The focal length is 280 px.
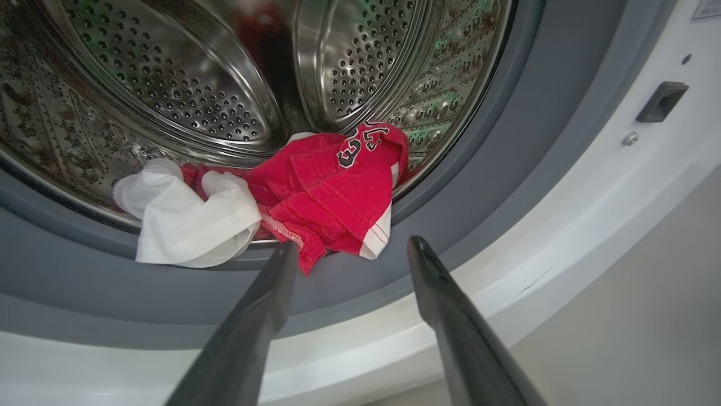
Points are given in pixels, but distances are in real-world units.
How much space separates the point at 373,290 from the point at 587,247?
140 millimetres

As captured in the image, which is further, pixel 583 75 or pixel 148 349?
pixel 148 349

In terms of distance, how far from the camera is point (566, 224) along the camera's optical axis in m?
0.154

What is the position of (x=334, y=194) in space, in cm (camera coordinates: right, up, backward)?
(-1.7, 0.1, -19.3)

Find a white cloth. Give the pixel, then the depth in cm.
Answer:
(186,220), 17.1 cm

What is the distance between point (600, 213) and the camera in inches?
5.94

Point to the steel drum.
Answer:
[225, 84]

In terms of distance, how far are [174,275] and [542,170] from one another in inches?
8.59

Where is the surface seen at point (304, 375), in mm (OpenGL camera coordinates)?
(-39, -129, -195)

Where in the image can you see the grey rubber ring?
(479,168)

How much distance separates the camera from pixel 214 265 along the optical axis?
0.182 metres

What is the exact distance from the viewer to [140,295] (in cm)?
15.6

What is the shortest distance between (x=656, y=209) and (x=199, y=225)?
0.276 m

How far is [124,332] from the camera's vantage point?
14.1 centimetres

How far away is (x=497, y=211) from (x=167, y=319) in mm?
200

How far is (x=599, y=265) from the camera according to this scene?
6.93 inches

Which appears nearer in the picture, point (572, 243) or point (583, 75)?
point (583, 75)

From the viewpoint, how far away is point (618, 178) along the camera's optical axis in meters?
0.134

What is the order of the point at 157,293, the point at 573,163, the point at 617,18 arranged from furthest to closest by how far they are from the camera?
1. the point at 157,293
2. the point at 573,163
3. the point at 617,18

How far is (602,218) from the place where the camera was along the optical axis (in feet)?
0.507
